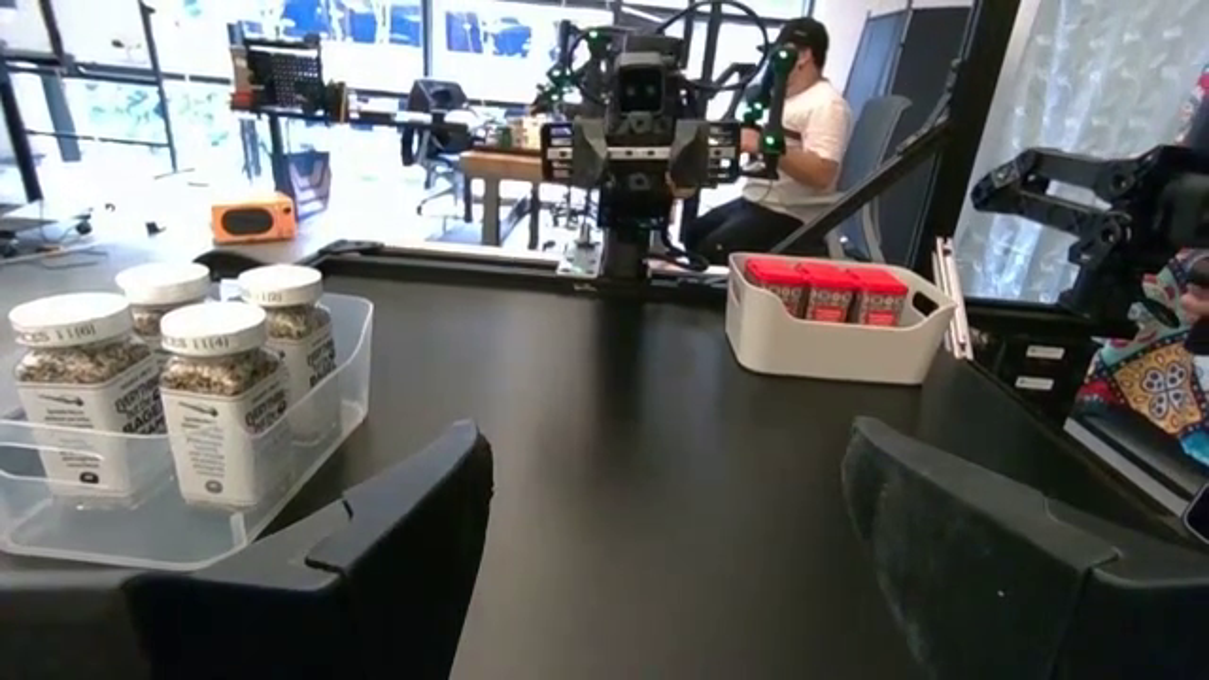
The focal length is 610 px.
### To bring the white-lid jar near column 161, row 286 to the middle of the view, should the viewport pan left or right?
Left

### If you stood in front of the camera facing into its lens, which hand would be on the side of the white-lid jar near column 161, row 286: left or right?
Right

